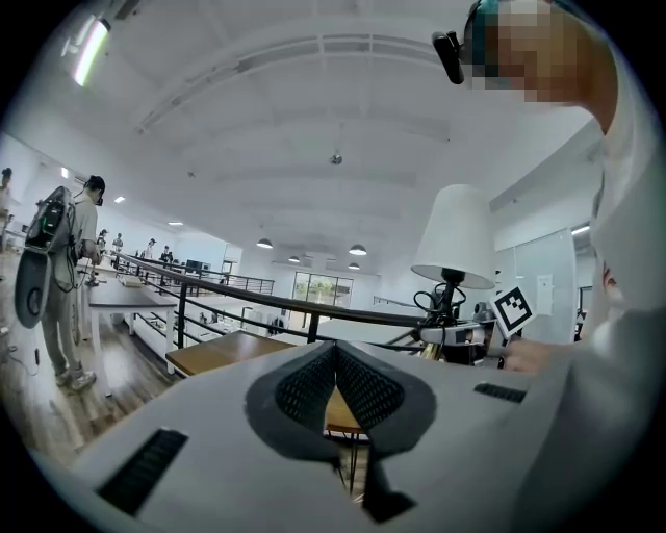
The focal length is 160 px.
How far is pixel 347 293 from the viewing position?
22.505 ft

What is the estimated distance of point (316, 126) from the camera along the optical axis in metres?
2.10

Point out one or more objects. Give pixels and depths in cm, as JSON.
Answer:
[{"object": "lamp", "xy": [456, 238], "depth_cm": 19.8}]

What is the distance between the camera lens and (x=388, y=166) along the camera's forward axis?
9.092 ft

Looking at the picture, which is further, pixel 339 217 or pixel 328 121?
pixel 339 217

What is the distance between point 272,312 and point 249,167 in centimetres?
696.9

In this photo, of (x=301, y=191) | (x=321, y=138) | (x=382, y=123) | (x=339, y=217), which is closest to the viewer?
(x=382, y=123)

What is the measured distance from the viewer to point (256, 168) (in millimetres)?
3212

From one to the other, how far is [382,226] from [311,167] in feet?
10.57

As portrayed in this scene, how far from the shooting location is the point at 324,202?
4520 mm

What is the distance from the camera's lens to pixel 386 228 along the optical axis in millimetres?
5365

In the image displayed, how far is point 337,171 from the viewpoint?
10.400 ft

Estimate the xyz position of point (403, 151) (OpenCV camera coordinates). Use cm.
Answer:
(126.0, -207.6, 233.3)

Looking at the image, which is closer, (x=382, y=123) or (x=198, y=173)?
(x=382, y=123)

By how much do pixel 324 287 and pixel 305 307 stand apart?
5890 mm

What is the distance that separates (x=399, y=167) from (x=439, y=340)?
11.470 feet

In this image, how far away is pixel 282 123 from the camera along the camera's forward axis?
204.6cm

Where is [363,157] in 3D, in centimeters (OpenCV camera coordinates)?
(59.1, -212.3, 268.8)
